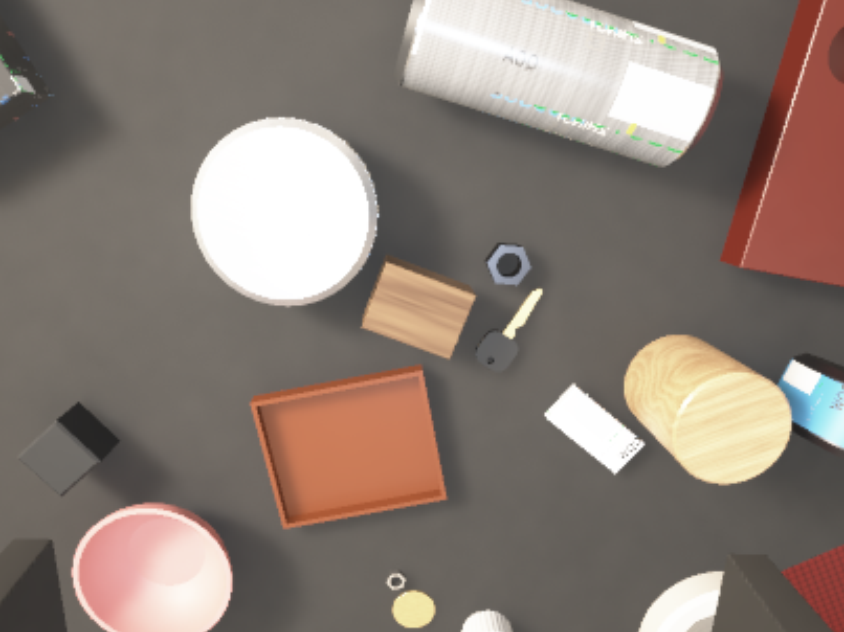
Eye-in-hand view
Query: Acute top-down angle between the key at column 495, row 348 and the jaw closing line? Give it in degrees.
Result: Roughly 58°
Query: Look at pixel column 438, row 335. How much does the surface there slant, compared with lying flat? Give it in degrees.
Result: Roughly 0°
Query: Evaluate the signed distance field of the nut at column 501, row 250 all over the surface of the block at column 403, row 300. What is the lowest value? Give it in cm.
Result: Roughly 1.2 cm
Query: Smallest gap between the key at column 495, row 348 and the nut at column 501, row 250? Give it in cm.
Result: Roughly 1.0 cm
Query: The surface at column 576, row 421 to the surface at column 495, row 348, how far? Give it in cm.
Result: Roughly 6.0 cm
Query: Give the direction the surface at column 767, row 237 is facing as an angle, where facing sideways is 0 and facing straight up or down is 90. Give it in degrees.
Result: Roughly 90°
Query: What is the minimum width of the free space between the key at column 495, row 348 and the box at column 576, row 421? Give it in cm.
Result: Roughly 3.4 cm
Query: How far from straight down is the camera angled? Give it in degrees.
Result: Roughly 13°
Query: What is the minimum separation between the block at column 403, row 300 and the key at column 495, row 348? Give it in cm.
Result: Roughly 1.6 cm
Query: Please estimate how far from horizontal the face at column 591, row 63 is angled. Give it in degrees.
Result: Roughly 3°
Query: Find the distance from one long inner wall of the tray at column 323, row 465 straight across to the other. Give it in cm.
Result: Roughly 7.0 cm
